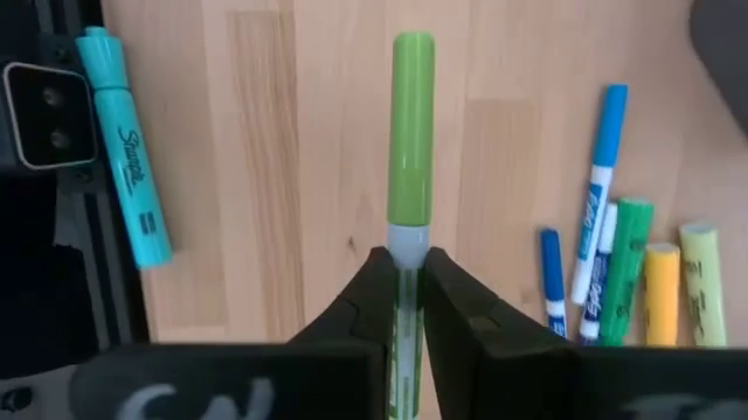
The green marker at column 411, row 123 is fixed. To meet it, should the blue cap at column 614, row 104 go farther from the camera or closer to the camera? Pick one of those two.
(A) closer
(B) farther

(A)

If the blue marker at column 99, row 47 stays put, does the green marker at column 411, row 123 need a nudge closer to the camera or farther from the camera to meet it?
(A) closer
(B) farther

(B)

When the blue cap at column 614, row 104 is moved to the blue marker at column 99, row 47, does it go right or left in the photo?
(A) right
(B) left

(B)

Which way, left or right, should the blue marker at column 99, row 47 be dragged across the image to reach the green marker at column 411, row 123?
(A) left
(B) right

(B)

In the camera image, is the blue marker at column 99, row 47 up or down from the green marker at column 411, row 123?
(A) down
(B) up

(B)

